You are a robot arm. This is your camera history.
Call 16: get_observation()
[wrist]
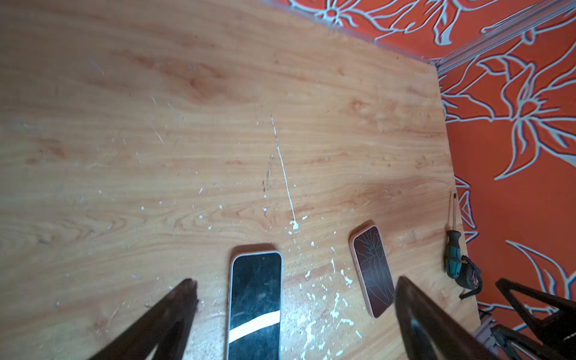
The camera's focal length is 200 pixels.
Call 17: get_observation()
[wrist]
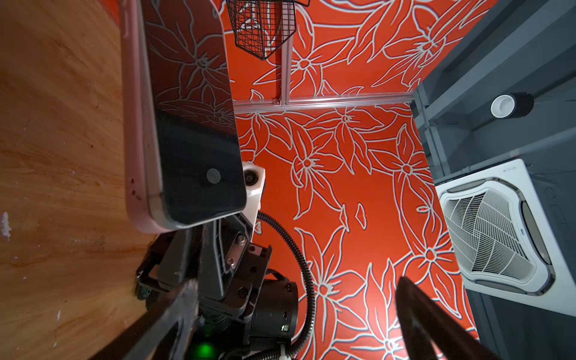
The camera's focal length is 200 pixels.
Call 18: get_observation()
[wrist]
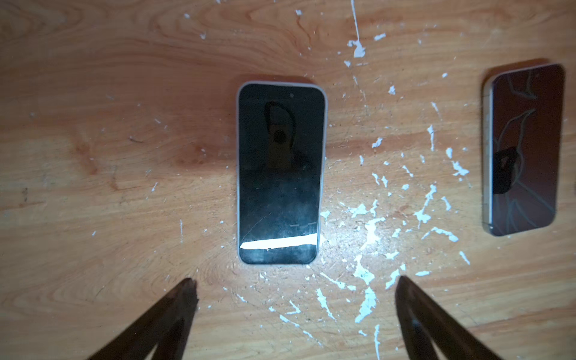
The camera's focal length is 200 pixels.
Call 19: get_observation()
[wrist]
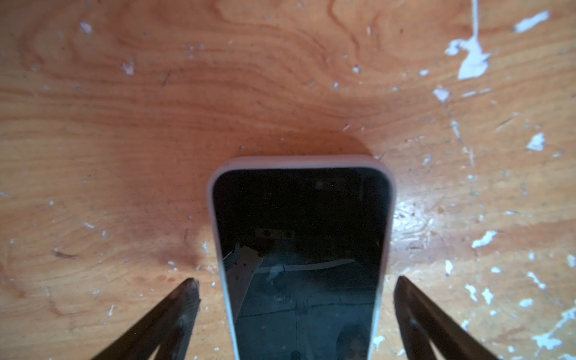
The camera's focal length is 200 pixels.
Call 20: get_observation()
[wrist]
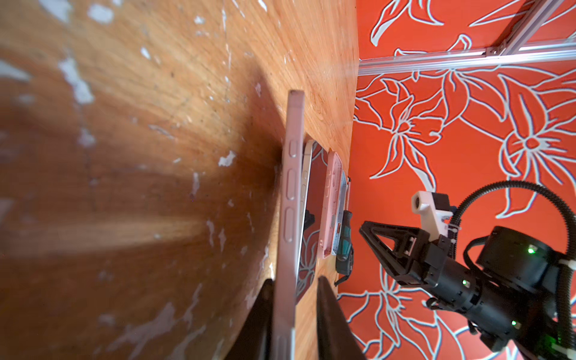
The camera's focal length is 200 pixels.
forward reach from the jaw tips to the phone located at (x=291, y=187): 10 mm
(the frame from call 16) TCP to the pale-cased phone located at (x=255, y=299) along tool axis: 112 mm
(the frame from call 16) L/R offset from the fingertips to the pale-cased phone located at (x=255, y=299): Left: 48 mm
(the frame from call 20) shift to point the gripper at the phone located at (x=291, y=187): Right: 0 mm; up: 46 mm
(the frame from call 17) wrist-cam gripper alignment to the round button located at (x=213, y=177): Left: 44 mm; up: 34 mm
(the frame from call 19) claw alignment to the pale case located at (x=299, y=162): Right: 3 mm; up: 57 mm
